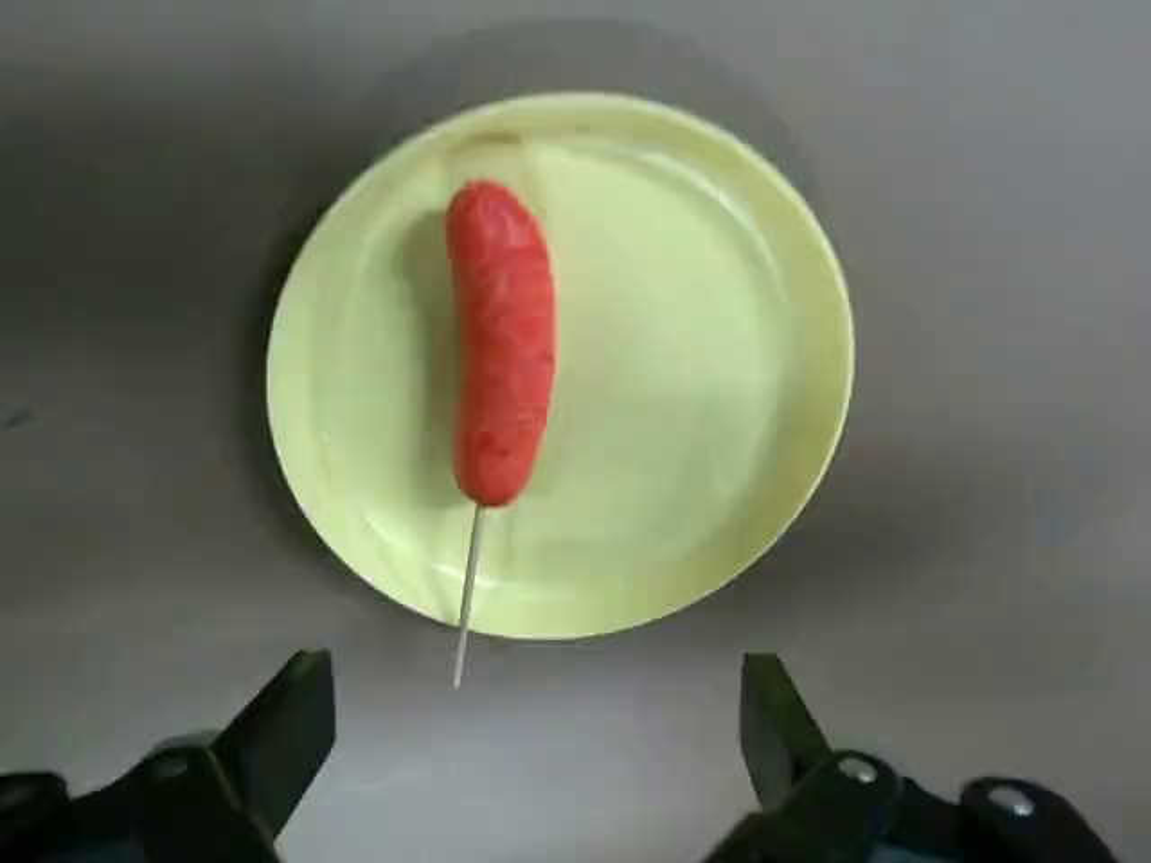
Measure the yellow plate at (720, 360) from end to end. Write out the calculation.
Physical size ≈ 17.9 cm
Opposite edges: (301, 506), (819, 227)
Apparent size = √((819 - 301)² + (506 - 227)²) = 588 px
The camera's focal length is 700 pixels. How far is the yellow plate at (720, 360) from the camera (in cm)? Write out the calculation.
Distance from the camera = focal length · physical size / apparent size = 700 · 17.9 / 588 = 21.3 cm
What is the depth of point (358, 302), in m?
0.209
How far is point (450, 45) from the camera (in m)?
0.184
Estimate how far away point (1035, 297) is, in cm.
24.4
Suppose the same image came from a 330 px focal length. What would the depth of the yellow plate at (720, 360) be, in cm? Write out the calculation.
Distance from the camera = focal length · physical size / apparent size = 330 · 17.9 / 588 = 10.0 cm
